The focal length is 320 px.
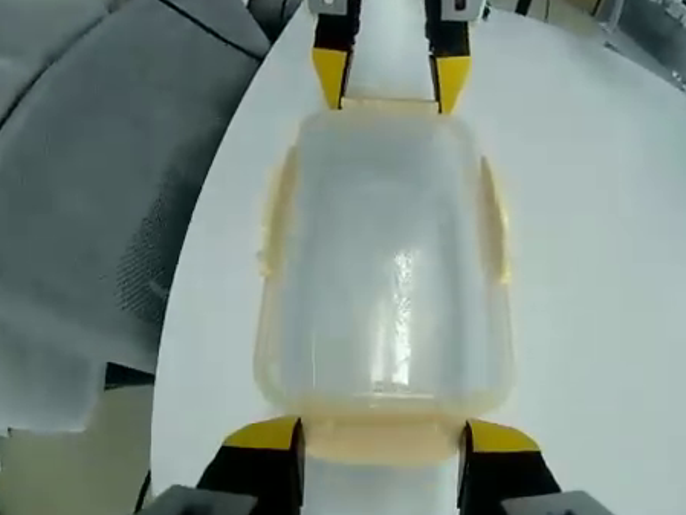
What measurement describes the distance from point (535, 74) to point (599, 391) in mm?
399

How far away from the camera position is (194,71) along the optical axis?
29.0 cm

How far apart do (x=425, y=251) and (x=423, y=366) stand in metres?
0.075

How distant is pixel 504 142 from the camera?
0.272 meters

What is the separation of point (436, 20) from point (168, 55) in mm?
272

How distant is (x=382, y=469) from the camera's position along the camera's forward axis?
0.167 meters

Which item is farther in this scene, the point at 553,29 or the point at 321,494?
the point at 553,29

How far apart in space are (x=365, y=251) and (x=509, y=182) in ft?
0.497

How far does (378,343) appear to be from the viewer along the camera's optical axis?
0.591 ft

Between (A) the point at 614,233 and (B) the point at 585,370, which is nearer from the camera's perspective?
(B) the point at 585,370

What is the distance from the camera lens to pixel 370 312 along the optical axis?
7.44 inches

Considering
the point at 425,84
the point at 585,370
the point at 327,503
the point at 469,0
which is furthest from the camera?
the point at 425,84

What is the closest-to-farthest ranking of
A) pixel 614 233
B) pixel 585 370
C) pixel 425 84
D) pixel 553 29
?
pixel 585 370 < pixel 614 233 < pixel 425 84 < pixel 553 29

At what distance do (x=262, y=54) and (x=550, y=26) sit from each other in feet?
1.840

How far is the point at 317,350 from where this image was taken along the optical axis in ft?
0.592

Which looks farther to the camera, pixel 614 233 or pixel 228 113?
pixel 228 113

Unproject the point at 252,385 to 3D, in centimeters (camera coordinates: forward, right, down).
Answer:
(19.3, -6.0, 8.3)

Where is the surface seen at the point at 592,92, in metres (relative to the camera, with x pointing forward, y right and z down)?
(0.323, 0.360, -0.250)

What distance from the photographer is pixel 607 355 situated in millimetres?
182

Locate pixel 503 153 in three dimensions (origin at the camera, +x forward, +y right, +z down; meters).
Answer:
(0.265, 0.149, -0.099)

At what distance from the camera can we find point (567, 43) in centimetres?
39.3

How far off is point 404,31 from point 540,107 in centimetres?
22.1

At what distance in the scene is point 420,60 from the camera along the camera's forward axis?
33.4 centimetres
